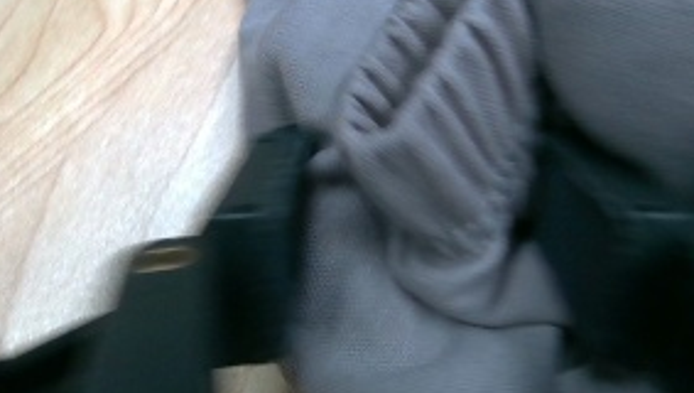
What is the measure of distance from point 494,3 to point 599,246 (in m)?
0.046

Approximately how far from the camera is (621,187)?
0.080m

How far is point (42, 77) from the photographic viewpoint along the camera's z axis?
0.136 m

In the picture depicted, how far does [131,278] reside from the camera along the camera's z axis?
0.070 m

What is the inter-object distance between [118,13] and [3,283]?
72 mm

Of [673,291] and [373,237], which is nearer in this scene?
[673,291]

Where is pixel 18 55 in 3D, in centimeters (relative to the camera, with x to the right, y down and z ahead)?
(-8.2, -3.5, 13.7)

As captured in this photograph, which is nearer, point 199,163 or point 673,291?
point 673,291

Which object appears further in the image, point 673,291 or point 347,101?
point 347,101

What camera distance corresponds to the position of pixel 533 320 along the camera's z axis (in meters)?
0.093

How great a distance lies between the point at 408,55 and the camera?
0.102m

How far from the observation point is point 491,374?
90mm

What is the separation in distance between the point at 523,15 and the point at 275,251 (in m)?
0.059

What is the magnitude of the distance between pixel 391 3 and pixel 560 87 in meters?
0.040

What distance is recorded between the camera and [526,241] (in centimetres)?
10.0

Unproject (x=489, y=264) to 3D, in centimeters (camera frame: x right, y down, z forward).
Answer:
(2.6, 1.2, 9.6)

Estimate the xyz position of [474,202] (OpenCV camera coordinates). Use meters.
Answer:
(0.023, 0.001, 0.096)

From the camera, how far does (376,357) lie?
0.093 metres

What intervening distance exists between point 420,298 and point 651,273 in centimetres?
3.9

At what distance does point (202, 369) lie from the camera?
57 mm

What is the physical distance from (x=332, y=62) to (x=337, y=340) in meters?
0.054
